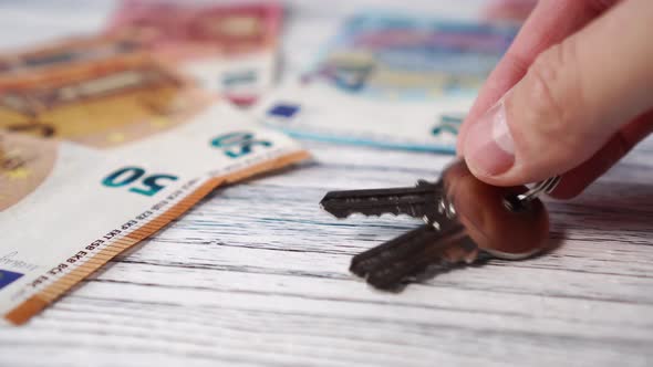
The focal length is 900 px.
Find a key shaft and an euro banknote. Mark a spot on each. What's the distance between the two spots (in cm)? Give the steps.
Key shaft: at (385, 201), depth ≈ 22.4 cm
Euro banknote: at (390, 82), depth ≈ 30.9 cm
Difference in the image plane ≈ 4.0 cm
Depth difference = 30.9 − 22.4 = 8.5 cm
Total distance = √(difference in the image plane² + depth difference²) = √(4.0² + 8.5²) = 9.4 cm
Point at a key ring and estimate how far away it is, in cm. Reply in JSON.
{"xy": [531, 194], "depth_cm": 22.2}
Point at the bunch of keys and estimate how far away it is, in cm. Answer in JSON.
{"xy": [446, 224], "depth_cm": 21.7}
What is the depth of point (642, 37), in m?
0.185
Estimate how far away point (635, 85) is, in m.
0.188
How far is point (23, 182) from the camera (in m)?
0.243
